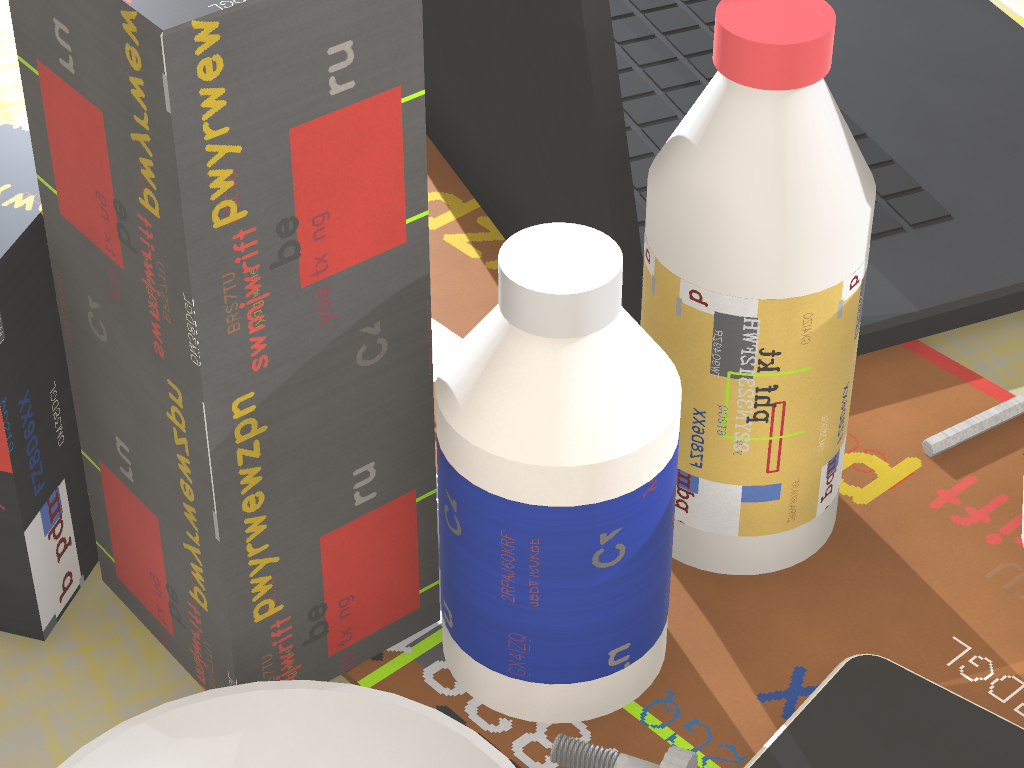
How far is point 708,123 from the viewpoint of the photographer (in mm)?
552

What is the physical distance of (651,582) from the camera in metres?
0.560

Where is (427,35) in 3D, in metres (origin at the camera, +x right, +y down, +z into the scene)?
(-0.029, -0.120, 0.746)

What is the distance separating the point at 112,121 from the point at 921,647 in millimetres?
267

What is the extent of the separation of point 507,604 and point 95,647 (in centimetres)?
12.6

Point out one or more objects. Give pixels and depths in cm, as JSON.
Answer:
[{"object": "bottle", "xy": [557, 487], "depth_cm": 52.4}]

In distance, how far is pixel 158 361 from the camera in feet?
1.694

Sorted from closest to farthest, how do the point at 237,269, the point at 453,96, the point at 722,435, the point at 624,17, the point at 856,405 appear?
the point at 237,269, the point at 722,435, the point at 856,405, the point at 453,96, the point at 624,17

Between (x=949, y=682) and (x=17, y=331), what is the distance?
0.264 meters

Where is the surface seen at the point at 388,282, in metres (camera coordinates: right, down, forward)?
(-0.030, -0.025, 0.523)

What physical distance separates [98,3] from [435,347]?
0.850ft

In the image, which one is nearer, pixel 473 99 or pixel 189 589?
pixel 189 589

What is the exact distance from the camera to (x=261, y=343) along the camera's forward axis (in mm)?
506

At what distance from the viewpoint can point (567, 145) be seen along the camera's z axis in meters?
0.636

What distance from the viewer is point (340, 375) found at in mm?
529

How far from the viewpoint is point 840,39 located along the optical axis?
838mm

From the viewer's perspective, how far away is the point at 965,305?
27.75 inches

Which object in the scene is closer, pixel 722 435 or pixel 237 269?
pixel 237 269
